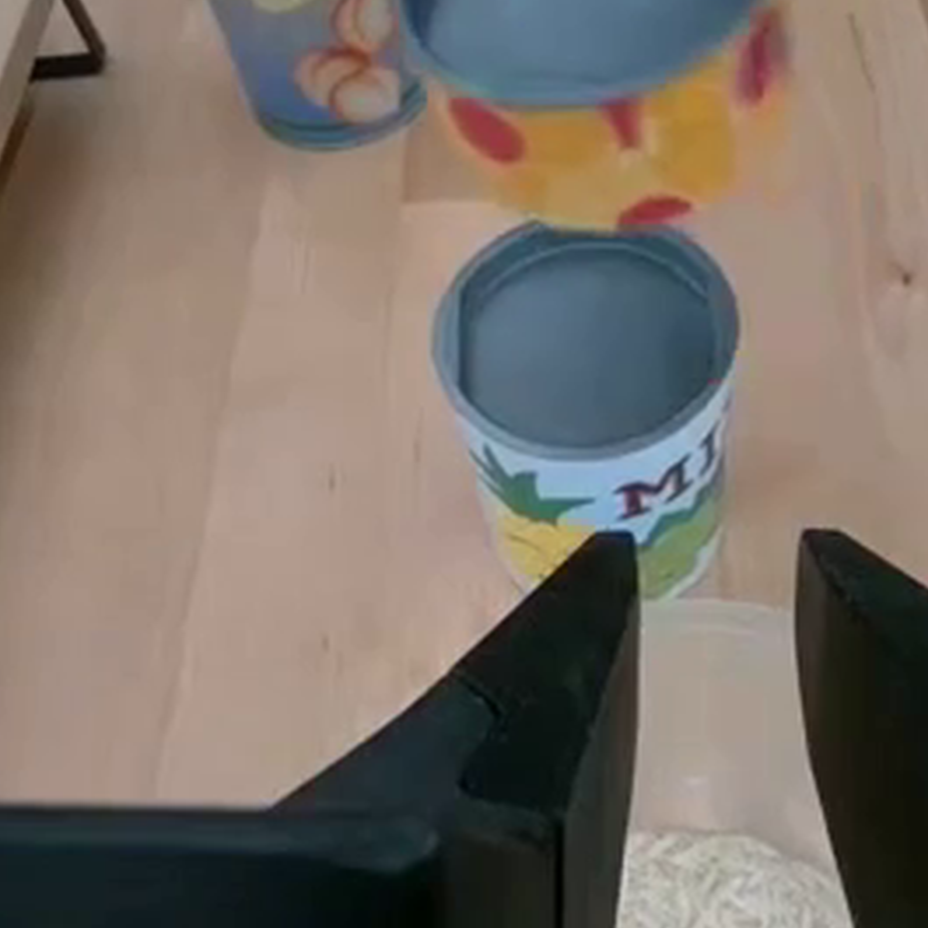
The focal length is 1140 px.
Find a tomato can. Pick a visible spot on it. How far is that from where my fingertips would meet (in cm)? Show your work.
Where the fingertips would meet: at (711, 574), depth ≈ 11.0 cm
Tomato can: at (590, 12), depth ≈ 19.2 cm
Forward = object depth - fingertip depth = 19.2 - 11.0 = 8.2 cm
Right of the fingertips ≈ -1.3 cm
Down from the fingertips ≈ -8.1 cm
Distance = sqrt(forward^2 + right^2 + down^2) = sqrt(8.2^2 + (-1.3)^2 + (-8.1)^2) = 11.6 cm
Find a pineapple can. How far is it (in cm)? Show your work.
Location: (583, 327)
Edges: (454, 407), (727, 415)
Apparent size = sqrt((727 - 454)^2 + (415 - 407)^2) = 273 px
Real size ≈ 5.6 cm
Depth = focal length * real size / apparent size = 1140 * 5.6 / 273 = 23.4 cm
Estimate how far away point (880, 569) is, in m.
0.096
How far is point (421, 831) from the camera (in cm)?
3.6
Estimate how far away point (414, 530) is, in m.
0.307
